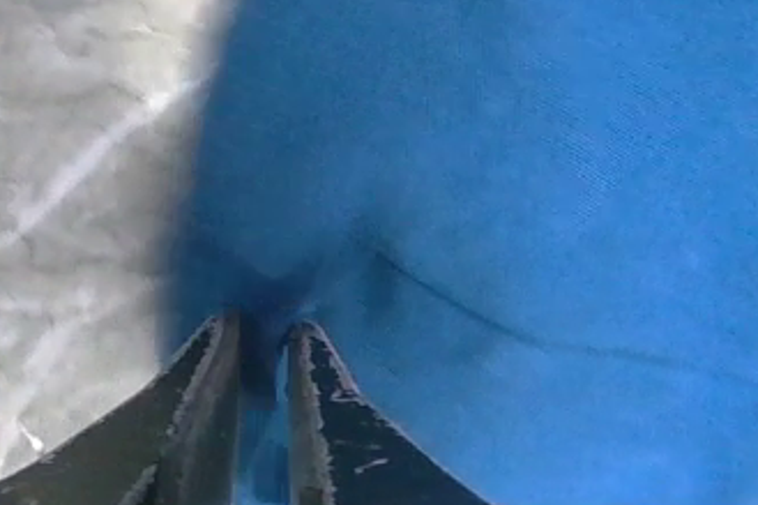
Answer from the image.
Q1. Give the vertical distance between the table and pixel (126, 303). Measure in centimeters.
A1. approximately 0 centimetres

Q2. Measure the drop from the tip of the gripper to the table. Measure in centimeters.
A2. approximately 2 centimetres

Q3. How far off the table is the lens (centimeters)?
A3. approximately 12 centimetres

